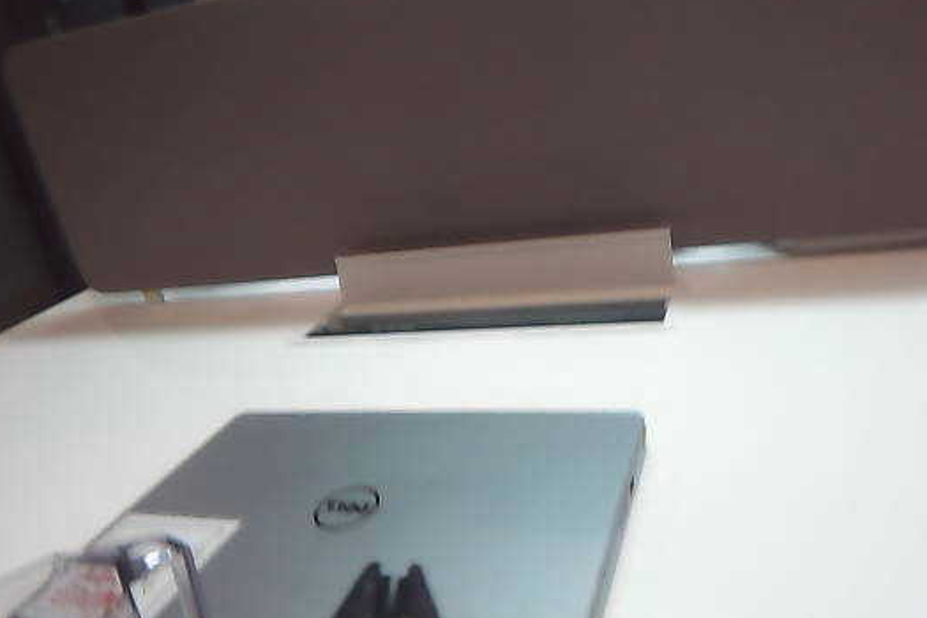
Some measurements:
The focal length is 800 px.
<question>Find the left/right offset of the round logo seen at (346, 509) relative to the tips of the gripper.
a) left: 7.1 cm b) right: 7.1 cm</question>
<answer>a</answer>
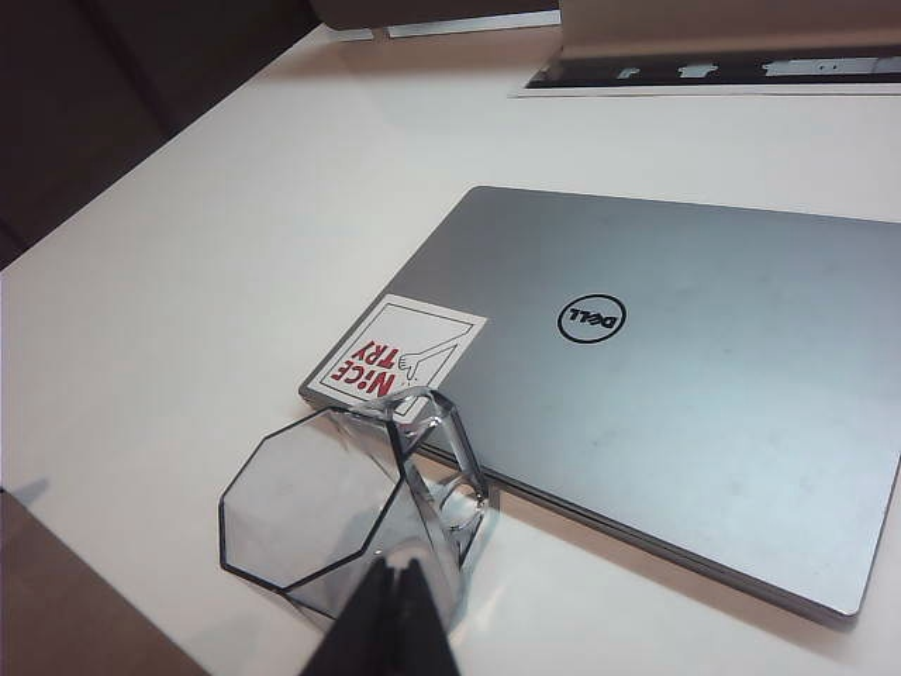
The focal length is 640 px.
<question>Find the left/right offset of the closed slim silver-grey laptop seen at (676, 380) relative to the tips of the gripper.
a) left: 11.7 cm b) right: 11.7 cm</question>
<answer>b</answer>
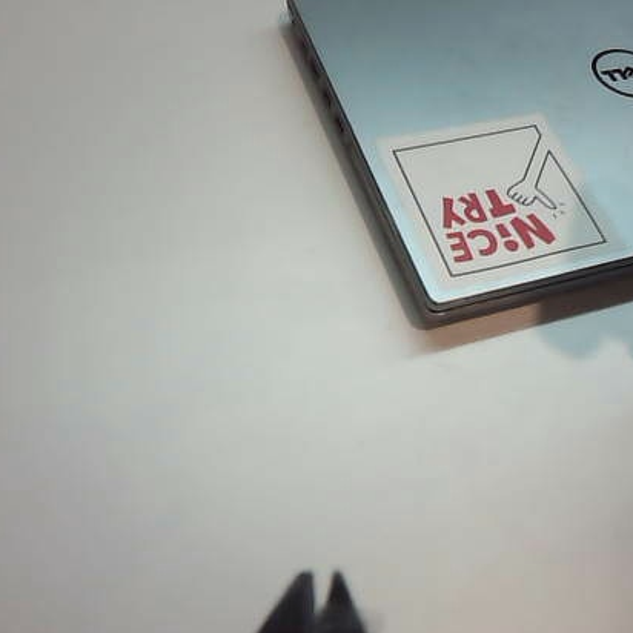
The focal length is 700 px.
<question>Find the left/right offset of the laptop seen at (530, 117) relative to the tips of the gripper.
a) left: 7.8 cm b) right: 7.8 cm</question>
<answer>b</answer>
